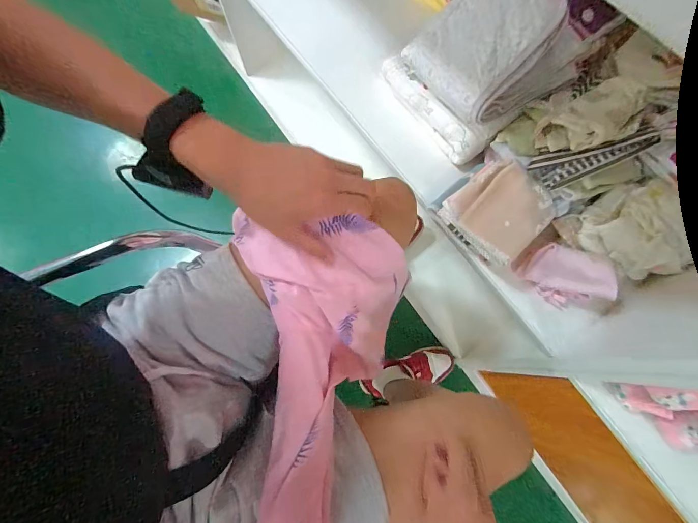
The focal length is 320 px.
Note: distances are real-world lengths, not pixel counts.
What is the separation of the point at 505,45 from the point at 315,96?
862 mm

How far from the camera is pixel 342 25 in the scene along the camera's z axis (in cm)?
97.1

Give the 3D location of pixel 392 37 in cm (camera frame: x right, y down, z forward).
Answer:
(13.3, -68.4, 97.0)

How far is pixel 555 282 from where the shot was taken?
18.83 inches

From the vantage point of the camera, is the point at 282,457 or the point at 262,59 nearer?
the point at 282,457

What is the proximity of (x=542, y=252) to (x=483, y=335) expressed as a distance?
368 mm

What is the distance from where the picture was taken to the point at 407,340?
0.954 m

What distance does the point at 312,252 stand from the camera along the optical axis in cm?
34.0

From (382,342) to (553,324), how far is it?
270 mm

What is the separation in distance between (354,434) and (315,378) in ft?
0.305

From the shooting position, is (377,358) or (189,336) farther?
(377,358)

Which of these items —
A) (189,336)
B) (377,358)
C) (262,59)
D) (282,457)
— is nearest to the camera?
(282,457)

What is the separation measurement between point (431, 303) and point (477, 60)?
589 mm

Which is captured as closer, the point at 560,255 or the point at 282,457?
the point at 282,457

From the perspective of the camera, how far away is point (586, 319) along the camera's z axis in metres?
0.475

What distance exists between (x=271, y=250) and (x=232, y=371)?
180mm

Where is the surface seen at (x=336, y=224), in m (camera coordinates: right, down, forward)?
(-0.015, -0.042, 0.362)

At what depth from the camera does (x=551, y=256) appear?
0.499 meters

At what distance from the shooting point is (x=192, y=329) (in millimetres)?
373

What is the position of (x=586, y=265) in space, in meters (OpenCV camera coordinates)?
(0.347, 0.006, 0.463)

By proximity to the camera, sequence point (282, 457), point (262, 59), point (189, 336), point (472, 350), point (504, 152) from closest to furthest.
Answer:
point (282, 457), point (189, 336), point (504, 152), point (472, 350), point (262, 59)

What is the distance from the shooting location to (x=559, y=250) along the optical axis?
0.496m

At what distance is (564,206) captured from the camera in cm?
49.4
